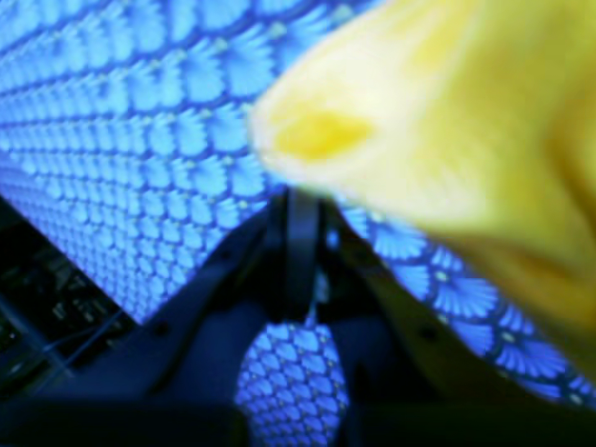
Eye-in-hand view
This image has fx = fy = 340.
The spot at pixel 144,208 has a depth from the camera of twenty-seven centimetres.
The spot at pixel 164,229 lies at roughly twenty-six centimetres from the camera.
The distance between the camera and the spot at pixel 251,53 comes out to thirteen centimetres.
Of the spot at pixel 169,262 and the spot at pixel 320,33, the one sitting further away is the spot at pixel 169,262.
Depth-wise, of the spot at pixel 305,414 and the spot at pixel 183,83, the nearer is the spot at pixel 183,83.
Straight-line distance, the spot at pixel 164,229 to the spot at pixel 251,53: seventeen centimetres.
